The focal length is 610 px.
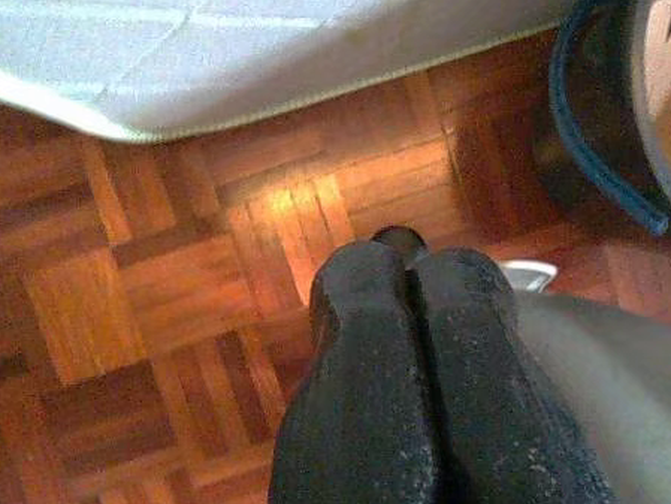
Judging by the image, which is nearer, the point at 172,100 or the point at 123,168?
the point at 172,100

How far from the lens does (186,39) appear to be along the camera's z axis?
0.34 metres

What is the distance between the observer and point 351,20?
39.5 centimetres

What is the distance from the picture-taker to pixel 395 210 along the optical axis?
61.9cm

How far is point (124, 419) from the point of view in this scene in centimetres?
64.0

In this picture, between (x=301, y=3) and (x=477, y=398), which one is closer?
(x=477, y=398)

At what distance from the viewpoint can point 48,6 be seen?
25.8 centimetres

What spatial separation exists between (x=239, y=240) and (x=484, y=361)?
1.877ft

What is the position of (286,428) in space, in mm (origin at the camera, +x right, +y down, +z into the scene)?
(-5, 19, 65)

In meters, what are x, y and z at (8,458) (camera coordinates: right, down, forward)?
(-0.342, 0.216, 0.645)

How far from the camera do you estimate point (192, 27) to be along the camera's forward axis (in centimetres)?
32.7

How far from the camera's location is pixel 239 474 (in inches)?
25.27

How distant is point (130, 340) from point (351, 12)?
0.41 meters

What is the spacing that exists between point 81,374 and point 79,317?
0.06 meters

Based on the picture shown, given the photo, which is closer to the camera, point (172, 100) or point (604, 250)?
point (172, 100)

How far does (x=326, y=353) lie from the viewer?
6.7 cm

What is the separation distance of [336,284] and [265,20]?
1.004 feet
